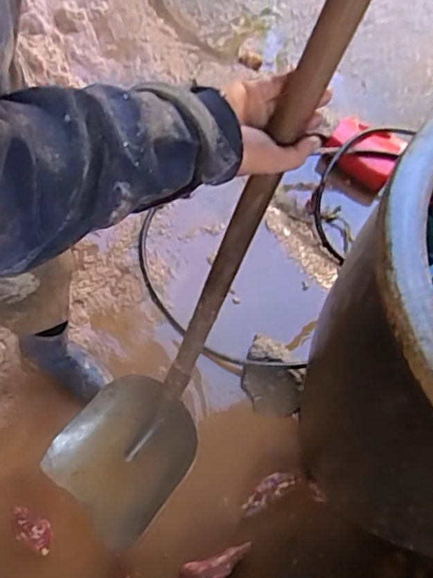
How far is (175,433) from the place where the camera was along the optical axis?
0.97 metres

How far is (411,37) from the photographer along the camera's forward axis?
6.634 feet

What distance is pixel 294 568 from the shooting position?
3.614 ft

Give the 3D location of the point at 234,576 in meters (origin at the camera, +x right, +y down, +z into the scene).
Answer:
(0.039, 0.605, 1.066)

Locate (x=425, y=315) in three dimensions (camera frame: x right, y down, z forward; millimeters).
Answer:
(214, 31, 580)

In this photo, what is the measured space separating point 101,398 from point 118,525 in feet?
0.86

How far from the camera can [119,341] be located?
49.68 inches

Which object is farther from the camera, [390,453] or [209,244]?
[209,244]

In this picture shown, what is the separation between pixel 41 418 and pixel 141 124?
913mm

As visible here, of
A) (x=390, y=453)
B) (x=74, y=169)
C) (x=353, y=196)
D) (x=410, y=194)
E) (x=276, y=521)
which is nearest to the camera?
(x=74, y=169)

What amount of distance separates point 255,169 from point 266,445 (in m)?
0.86

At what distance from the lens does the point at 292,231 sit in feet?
5.05

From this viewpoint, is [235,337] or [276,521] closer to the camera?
[276,521]

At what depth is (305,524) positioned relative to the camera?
1191 millimetres

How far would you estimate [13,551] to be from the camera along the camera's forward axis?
1026 millimetres

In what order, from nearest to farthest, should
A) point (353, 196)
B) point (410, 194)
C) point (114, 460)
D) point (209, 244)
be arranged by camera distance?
point (410, 194) < point (114, 460) < point (209, 244) < point (353, 196)

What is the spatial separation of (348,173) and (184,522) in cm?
111.7

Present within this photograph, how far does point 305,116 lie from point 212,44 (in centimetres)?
147.8

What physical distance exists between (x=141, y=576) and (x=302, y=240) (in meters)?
0.97

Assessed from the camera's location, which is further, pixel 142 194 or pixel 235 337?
pixel 235 337

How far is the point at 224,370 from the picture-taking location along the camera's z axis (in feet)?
4.23

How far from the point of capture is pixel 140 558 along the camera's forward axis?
1.06 metres

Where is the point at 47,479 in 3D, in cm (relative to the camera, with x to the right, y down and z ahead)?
(-37.4, 42.0, 110.5)
